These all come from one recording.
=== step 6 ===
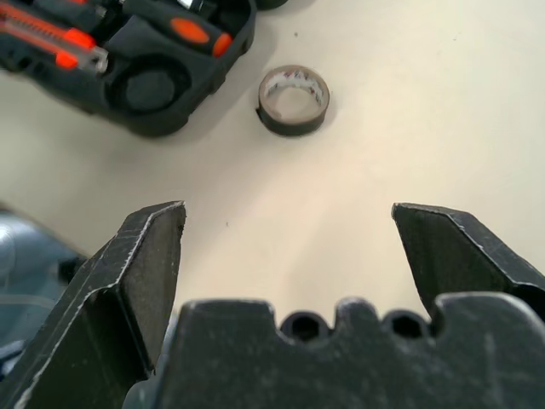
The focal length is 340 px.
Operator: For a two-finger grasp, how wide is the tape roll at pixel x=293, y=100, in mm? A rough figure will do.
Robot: 50mm
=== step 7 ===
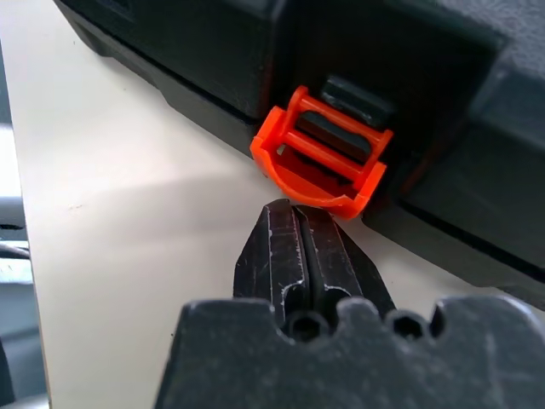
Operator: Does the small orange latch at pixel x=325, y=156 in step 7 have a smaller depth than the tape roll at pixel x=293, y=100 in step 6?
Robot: yes
